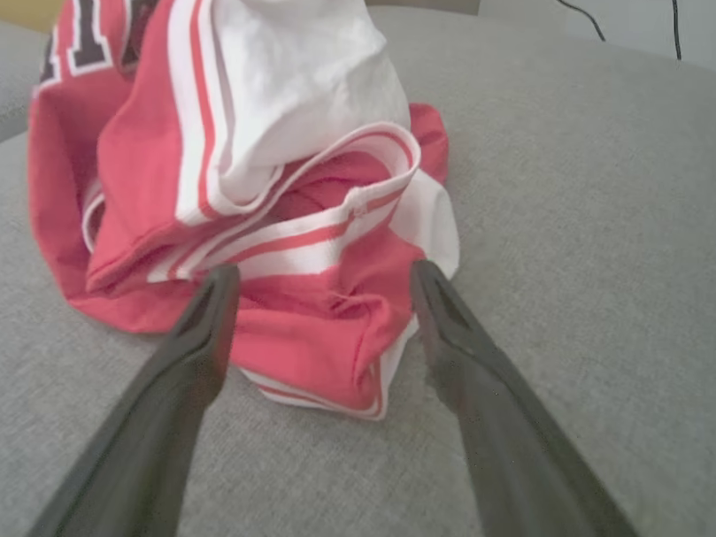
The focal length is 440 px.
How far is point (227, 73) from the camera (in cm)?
14.0
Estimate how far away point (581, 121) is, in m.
0.299
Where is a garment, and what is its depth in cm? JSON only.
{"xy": [237, 149], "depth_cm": 12.4}
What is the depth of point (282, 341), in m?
0.127
